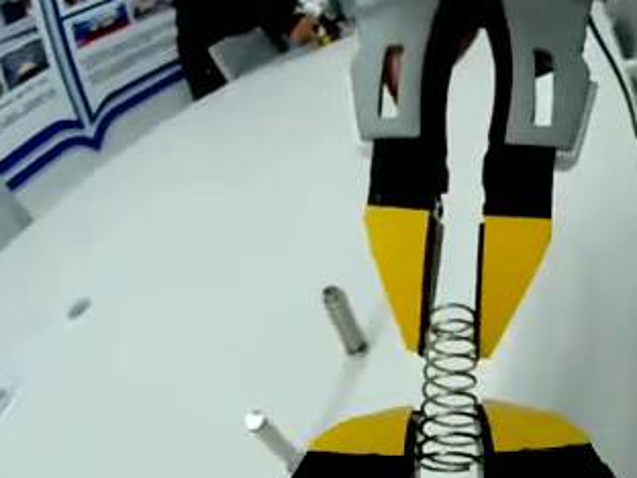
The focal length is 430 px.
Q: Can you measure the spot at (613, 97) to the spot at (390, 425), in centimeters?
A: 61.3 cm
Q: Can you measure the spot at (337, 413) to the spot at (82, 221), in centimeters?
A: 69.5 cm
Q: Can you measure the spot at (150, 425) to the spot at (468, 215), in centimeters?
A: 33.9 cm
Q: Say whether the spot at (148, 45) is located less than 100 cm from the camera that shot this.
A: no
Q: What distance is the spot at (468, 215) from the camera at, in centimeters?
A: 38.7 cm
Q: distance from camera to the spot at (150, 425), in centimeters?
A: 30.8 cm
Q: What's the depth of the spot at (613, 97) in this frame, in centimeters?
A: 48.8 cm
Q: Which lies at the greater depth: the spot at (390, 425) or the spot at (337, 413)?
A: the spot at (337, 413)
